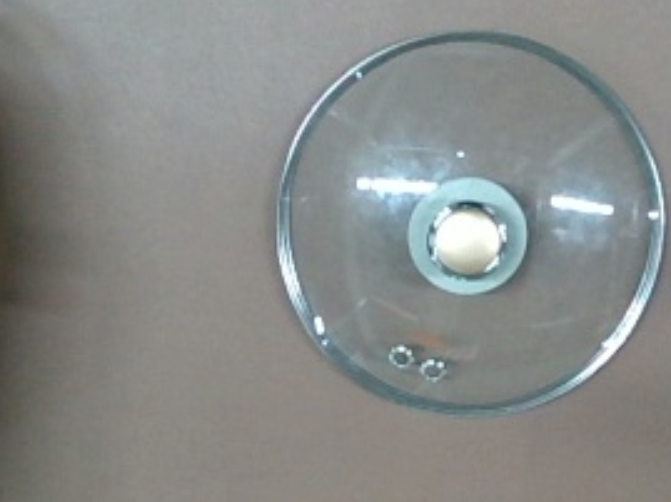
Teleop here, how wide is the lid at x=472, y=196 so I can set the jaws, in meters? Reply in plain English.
From the image, the width of the lid at x=472, y=196 is estimated at 0.240 m.
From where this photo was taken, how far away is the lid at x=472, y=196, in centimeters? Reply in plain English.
The distance from the camera to the lid at x=472, y=196 is 56.8 cm.
